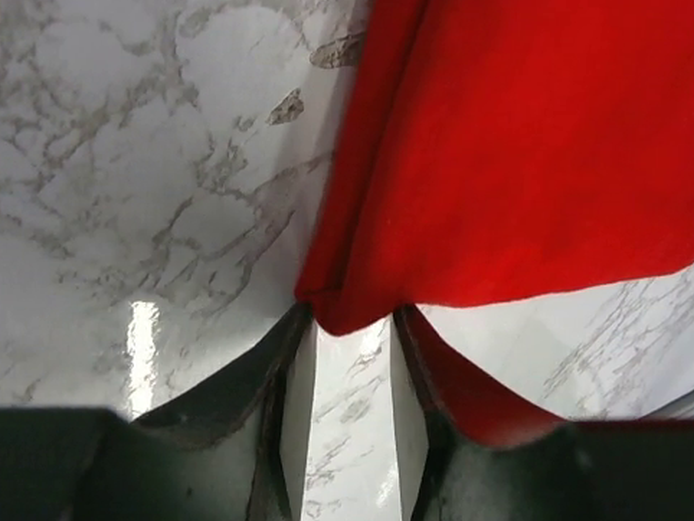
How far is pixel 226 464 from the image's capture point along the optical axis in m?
0.052

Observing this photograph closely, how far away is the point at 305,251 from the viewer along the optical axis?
0.137 metres

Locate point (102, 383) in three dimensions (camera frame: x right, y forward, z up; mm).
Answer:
(-56, 131, -28)

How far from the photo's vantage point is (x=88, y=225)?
10.3 cm

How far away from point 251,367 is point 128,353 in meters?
0.046

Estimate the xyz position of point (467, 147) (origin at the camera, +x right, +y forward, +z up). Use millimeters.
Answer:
(28, 130, 26)

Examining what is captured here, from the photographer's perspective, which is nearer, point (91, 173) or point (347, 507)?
point (91, 173)

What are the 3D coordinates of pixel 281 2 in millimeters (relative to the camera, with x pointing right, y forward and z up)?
(-11, 95, 44)

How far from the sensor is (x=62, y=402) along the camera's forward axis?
0.128m

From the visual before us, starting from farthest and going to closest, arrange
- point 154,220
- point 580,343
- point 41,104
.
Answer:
point 580,343, point 154,220, point 41,104

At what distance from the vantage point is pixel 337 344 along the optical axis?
170 millimetres

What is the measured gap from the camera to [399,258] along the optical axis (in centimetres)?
14.2

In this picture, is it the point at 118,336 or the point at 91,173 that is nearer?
the point at 91,173

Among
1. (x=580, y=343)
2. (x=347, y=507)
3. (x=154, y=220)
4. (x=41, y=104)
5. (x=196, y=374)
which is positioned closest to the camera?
(x=41, y=104)

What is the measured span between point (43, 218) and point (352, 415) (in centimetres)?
13.5

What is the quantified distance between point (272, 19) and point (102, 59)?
0.029 meters

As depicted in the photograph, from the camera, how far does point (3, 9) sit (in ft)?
0.249

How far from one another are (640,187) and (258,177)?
0.437ft

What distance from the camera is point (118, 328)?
12.3 cm

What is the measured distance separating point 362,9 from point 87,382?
0.326 feet

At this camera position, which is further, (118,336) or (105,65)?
(118,336)

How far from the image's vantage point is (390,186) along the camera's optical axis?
0.409 feet

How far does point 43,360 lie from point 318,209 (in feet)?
0.218
